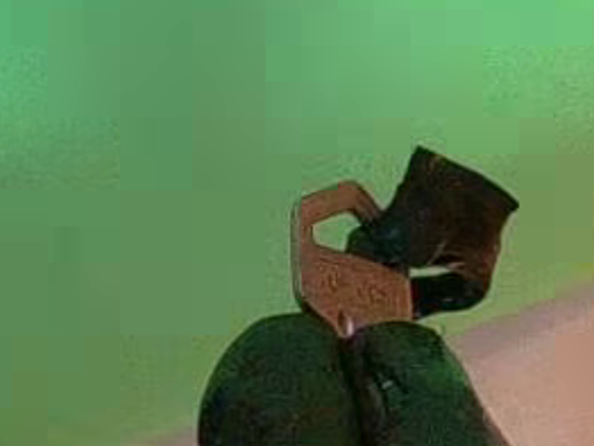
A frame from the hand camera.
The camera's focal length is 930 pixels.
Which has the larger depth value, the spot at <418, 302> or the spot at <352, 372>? The spot at <418, 302>
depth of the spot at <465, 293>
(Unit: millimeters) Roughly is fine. Around 116 mm
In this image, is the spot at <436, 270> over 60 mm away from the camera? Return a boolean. True
